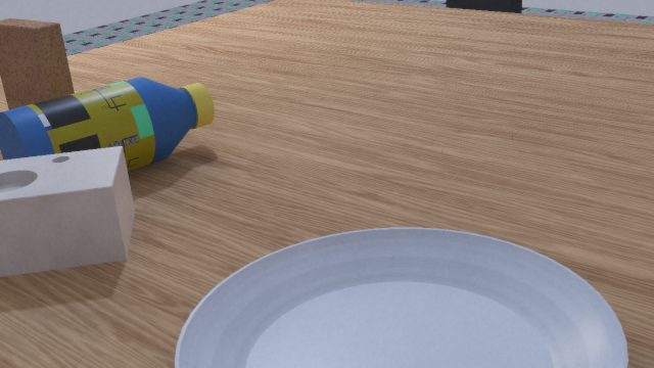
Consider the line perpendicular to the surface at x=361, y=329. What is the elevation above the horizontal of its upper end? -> 90°.
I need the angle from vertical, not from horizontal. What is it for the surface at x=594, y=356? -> 56°.
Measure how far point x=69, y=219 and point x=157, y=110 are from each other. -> 127 millimeters.
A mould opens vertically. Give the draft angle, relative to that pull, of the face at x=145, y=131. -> 5°.
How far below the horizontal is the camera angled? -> 23°.
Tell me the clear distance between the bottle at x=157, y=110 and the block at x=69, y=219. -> 14 millimeters.
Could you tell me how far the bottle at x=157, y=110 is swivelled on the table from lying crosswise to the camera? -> 40°.
